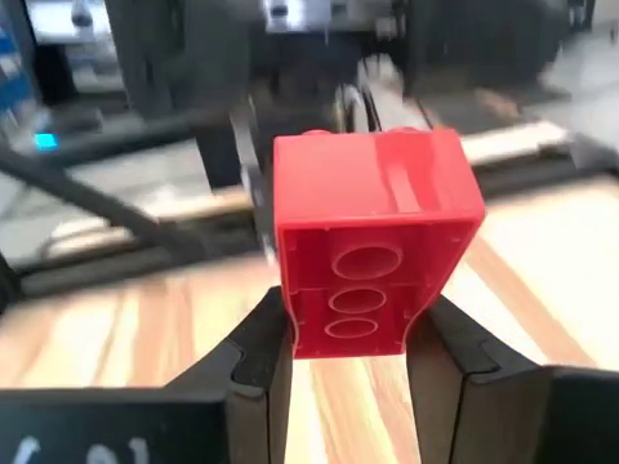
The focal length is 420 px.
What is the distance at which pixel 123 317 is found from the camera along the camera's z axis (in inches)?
16.33

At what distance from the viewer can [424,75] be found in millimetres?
147

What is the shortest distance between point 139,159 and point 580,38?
4906 millimetres

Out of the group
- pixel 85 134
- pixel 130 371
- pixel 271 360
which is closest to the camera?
pixel 271 360

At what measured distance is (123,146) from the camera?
76.8 centimetres

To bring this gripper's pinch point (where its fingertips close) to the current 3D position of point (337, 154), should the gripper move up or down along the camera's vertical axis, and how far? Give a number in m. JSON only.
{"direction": "up", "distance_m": 0.032}

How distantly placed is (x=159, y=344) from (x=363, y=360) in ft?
0.606

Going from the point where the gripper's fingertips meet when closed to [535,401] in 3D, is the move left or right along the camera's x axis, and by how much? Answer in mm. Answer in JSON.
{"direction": "right", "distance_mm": 17}

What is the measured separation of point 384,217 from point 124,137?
80.4 cm

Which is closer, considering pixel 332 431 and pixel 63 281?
pixel 332 431

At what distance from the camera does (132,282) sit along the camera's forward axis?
461 millimetres

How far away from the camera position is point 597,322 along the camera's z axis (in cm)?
32.9

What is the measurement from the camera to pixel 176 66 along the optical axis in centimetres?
12.9

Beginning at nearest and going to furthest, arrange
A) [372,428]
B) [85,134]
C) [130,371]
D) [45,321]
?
[372,428] < [130,371] < [45,321] < [85,134]

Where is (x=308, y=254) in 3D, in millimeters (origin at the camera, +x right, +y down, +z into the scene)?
(0, 4, 67)

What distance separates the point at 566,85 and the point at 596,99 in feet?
1.178

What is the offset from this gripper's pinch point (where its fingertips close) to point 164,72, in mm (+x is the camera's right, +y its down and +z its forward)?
(-52, -69, 20)

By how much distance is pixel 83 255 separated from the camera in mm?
494

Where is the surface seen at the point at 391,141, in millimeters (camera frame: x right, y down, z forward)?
(13, -15, 69)

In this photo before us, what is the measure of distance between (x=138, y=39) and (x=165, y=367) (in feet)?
0.973

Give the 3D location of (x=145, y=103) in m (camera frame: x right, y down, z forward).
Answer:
(-0.053, -0.041, 0.132)

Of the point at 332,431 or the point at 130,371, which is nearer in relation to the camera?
the point at 332,431

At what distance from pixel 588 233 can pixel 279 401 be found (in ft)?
1.468

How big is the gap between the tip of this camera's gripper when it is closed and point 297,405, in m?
0.225

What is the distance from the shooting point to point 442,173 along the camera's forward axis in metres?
0.065

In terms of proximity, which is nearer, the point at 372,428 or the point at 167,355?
the point at 372,428

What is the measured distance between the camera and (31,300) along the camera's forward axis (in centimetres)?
45.9
